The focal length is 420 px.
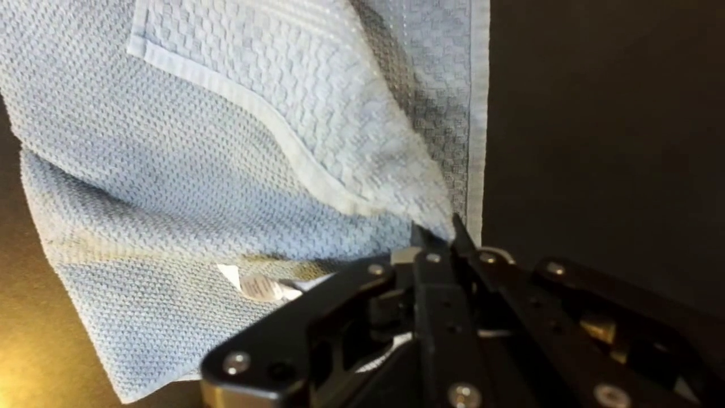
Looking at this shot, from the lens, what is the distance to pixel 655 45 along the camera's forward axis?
0.28 meters

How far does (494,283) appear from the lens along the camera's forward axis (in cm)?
11.4

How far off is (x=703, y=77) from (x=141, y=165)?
0.39 meters

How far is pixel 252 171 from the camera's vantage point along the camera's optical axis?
27.2cm

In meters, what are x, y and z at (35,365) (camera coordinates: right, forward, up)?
(-0.276, 0.349, -0.135)

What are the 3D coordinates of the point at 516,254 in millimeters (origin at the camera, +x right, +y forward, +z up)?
(118, 324, -38)

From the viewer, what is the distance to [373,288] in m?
0.12

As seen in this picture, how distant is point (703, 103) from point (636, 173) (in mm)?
63

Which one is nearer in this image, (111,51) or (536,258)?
(111,51)

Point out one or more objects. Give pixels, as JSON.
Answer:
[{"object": "gathered cloth", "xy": [362, 131]}]

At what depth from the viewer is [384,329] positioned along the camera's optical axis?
0.12 metres

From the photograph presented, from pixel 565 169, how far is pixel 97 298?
1.160 feet

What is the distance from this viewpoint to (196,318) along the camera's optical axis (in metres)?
0.31

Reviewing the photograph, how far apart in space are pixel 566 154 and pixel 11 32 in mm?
376

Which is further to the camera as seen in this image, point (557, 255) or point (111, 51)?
point (557, 255)

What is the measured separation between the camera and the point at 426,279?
115 mm

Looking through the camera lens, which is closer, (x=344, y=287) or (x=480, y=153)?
(x=344, y=287)

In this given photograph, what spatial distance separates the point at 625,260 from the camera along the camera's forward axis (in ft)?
1.07
